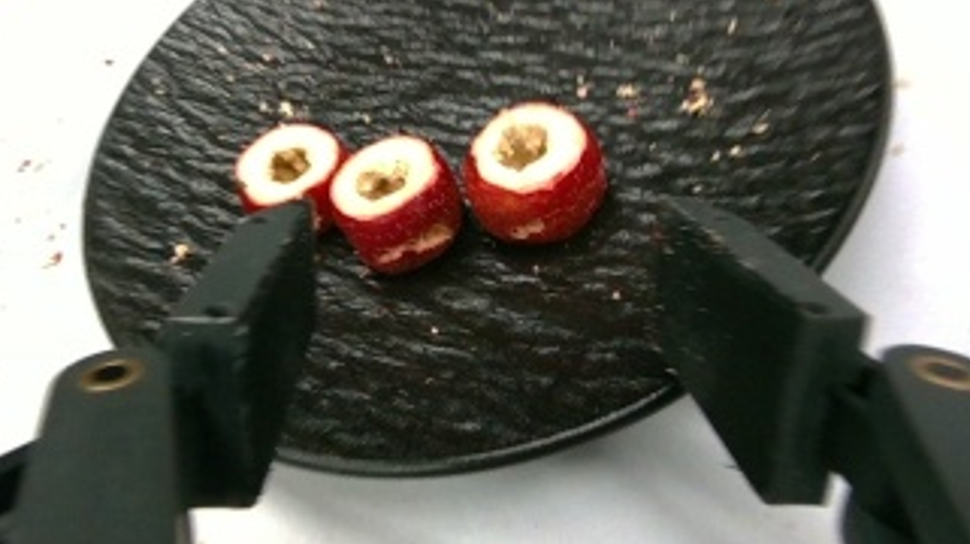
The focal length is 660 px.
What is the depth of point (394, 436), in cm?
12.0
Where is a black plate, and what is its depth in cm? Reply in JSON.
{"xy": [430, 10], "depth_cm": 21.1}
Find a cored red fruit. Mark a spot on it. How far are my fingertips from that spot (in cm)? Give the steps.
Where the fingertips would meet: at (483, 228), depth ≈ 11.2 cm
Cored red fruit: at (536, 182), depth ≈ 13.5 cm
Ahead = object depth - fingertip depth = 13.5 - 11.2 = 2.3 cm
Right of the fingertips ≈ 1.3 cm
Down from the fingertips ≈ -0.8 cm
Straight-line distance = √(ahead² + right² + down²) = √(2.3² + 1.3² + (-0.8)²) = 2.8 cm
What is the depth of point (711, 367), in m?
0.081
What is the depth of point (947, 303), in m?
0.127
